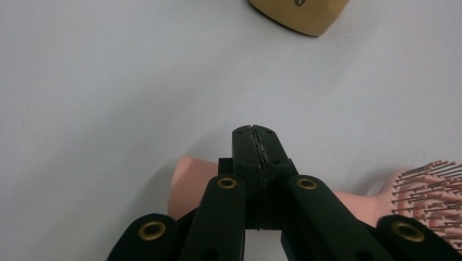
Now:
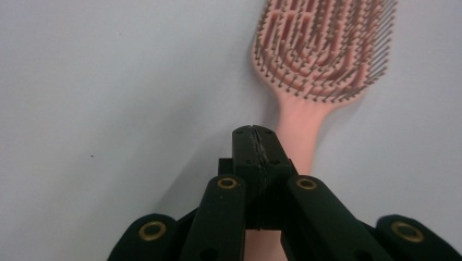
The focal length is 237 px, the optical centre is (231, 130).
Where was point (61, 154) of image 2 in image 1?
out of view
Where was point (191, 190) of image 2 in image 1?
out of view
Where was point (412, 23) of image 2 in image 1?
out of view
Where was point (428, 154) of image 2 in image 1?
out of view
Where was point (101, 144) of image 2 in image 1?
out of view
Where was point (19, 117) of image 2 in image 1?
out of view
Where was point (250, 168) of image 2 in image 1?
on the gripper
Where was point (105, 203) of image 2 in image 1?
out of view
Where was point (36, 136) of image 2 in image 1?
out of view
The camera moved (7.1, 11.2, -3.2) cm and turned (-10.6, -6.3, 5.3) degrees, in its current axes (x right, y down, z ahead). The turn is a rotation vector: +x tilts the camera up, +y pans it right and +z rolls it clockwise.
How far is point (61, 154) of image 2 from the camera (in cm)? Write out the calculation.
Match in image 1: out of view, so can't triangulate
Estimated depth ≈ 14.2 cm
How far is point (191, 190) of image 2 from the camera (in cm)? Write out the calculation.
Match in image 1: out of view, so can't triangulate
Estimated depth ≈ 13.6 cm
